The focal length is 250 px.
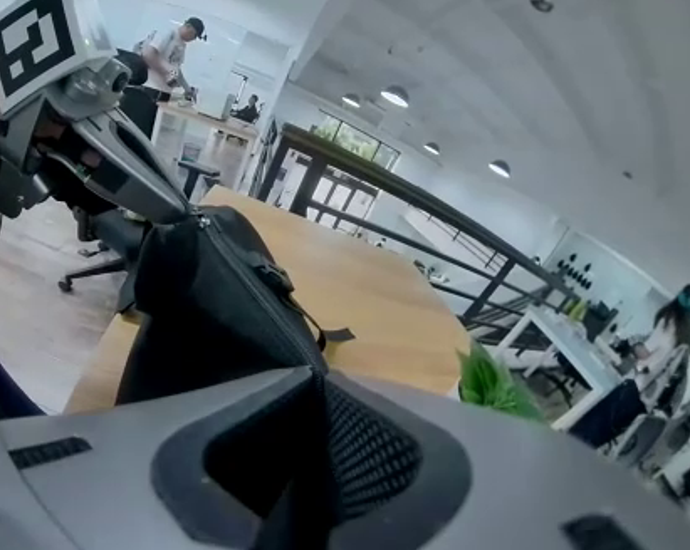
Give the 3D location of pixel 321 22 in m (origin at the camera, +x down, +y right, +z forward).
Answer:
(-2.506, -0.173, 1.807)

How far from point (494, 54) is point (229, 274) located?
15.555 ft

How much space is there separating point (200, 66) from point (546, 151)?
7090mm

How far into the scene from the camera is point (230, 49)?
3.191 meters

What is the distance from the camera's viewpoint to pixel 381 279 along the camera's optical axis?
0.733 meters

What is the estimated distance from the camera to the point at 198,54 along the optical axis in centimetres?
303.6

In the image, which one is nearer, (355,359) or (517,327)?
(355,359)

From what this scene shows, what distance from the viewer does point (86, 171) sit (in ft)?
0.346

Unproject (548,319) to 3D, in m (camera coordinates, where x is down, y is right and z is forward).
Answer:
(0.366, 1.544, 1.682)

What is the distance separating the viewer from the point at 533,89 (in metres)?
2.980

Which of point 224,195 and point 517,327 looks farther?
point 517,327

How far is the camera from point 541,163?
4544mm

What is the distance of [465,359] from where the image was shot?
31.6cm

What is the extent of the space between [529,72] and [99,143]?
486.8 cm

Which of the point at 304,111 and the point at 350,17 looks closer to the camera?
the point at 350,17

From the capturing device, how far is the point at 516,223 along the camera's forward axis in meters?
5.169

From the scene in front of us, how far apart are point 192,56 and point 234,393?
18.085ft

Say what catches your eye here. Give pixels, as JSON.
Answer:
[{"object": "bag", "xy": [217, 304]}]
